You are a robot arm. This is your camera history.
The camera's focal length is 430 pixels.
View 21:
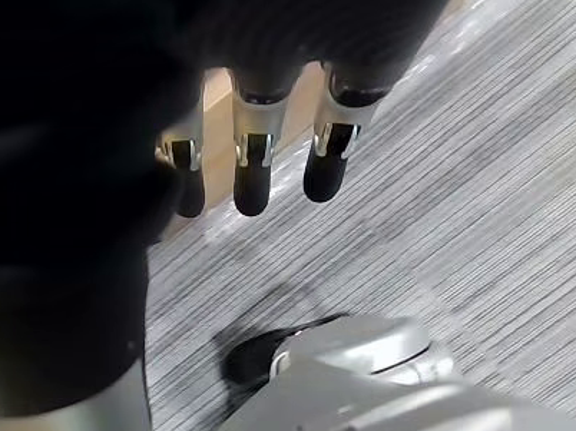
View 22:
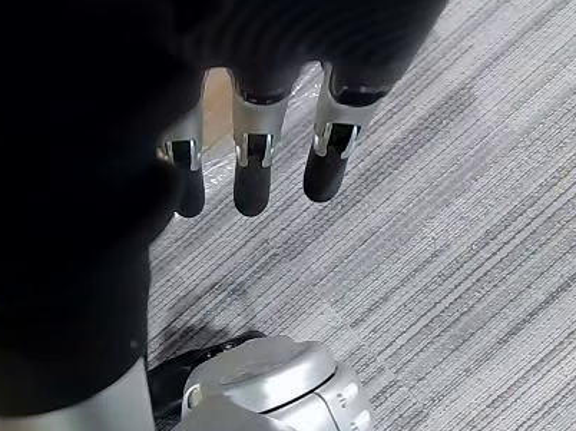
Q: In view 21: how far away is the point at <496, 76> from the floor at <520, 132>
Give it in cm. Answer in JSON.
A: {"estimate_cm": 8.0}
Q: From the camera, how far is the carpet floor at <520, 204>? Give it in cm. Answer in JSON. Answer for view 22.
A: {"estimate_cm": 59.7}
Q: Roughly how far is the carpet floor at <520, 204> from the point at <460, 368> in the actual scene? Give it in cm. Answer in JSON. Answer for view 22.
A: {"estimate_cm": 22.0}
